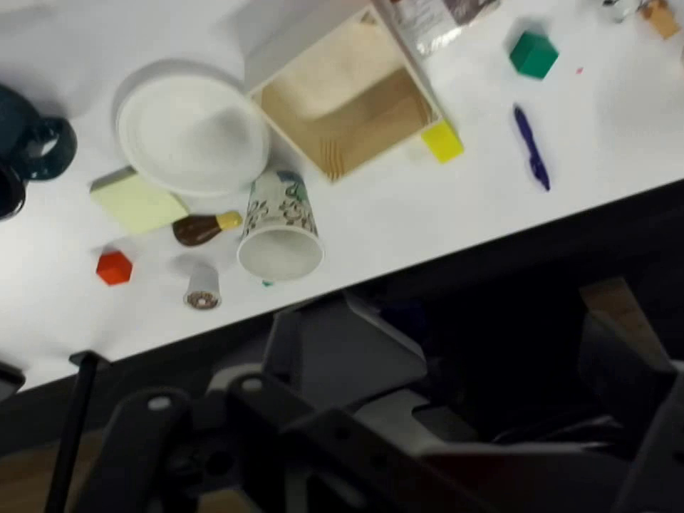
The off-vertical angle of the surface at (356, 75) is 89°.
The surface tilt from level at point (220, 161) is 11°.
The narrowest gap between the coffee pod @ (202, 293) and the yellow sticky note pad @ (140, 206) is 7.9 cm.
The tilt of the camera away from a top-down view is 51°.
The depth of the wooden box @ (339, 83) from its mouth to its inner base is 5.8 cm.
